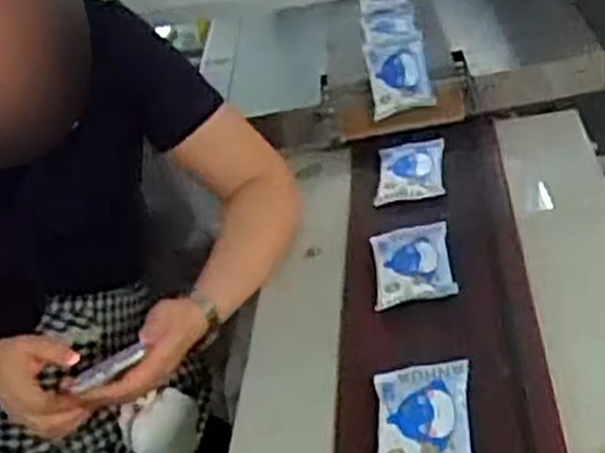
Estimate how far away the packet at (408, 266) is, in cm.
101.6
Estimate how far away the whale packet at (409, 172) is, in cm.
118.9
